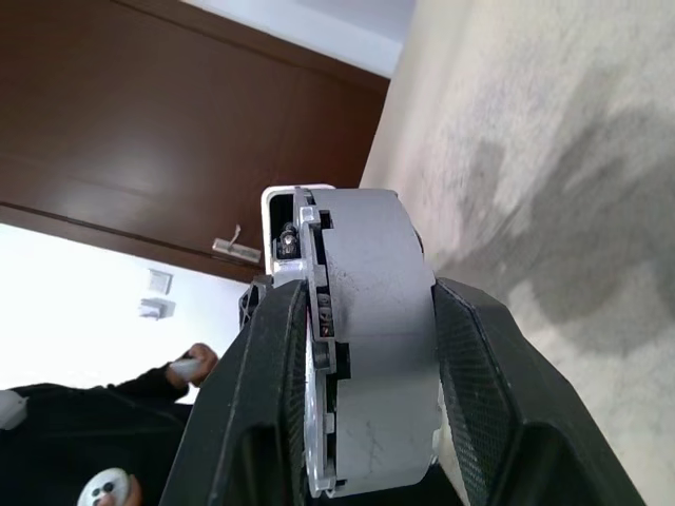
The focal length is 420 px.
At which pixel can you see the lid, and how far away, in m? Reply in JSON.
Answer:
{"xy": [317, 315], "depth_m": 0.095}

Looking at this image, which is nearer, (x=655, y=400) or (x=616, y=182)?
(x=655, y=400)

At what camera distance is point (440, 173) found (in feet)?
1.277

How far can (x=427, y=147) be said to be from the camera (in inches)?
17.39

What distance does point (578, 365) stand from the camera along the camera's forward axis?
0.185 meters

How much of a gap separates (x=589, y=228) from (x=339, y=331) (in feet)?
0.538

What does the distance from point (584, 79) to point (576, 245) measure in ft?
0.318

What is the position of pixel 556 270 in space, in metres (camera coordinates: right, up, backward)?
(0.115, -0.009, -0.214)

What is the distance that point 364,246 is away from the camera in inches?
3.97

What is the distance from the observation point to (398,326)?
3.75 inches

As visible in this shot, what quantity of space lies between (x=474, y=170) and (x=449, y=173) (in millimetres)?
42

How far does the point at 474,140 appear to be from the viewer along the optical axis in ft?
1.105

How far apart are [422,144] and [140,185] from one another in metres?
1.001

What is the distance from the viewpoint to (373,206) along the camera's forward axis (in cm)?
10.8

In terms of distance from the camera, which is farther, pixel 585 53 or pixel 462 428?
pixel 585 53

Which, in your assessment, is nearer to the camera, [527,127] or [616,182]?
[616,182]

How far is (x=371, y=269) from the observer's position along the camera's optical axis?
0.100 metres

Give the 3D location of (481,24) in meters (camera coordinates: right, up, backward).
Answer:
(0.137, 0.212, -0.383)

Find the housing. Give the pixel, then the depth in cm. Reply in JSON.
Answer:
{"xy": [375, 347], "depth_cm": 9.6}
